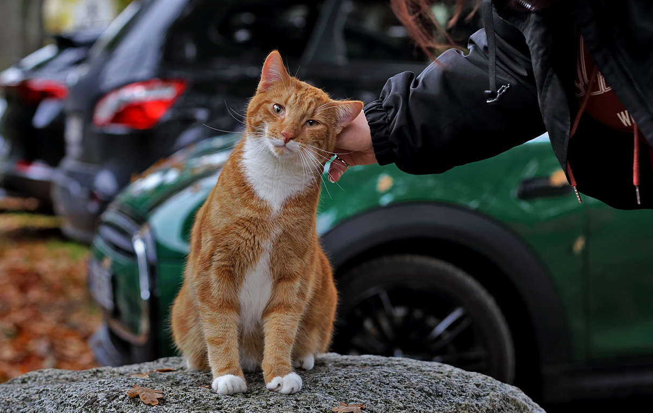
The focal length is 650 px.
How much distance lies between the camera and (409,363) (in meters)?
2.16

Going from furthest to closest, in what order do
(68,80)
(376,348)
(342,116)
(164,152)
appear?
(68,80) > (164,152) > (376,348) > (342,116)

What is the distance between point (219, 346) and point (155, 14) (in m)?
3.20

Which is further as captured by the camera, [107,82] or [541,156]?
[107,82]

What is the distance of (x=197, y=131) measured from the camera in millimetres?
4118

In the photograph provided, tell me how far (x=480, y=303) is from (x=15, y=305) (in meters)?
4.35

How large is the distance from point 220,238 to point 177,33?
2.83m

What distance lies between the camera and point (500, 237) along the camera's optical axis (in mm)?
2841

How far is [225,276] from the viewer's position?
177 cm

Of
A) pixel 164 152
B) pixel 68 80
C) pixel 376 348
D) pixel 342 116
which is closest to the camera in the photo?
pixel 342 116

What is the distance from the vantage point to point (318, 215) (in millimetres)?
2856

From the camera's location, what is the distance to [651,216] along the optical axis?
2.85m

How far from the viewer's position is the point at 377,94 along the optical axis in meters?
3.81

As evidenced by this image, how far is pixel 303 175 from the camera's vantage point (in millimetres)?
1864

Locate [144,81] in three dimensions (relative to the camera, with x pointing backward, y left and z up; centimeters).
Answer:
(-416, 116, 80)

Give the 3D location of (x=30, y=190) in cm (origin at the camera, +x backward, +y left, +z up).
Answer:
(-660, 299, 16)

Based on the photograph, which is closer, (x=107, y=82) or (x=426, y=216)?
(x=426, y=216)

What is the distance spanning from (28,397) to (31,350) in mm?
3097

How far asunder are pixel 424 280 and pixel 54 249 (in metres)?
5.65

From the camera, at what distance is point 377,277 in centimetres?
281

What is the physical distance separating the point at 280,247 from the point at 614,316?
5.96ft

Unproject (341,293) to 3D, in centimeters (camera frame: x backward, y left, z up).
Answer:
(-280, -6, -38)

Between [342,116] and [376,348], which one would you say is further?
[376,348]
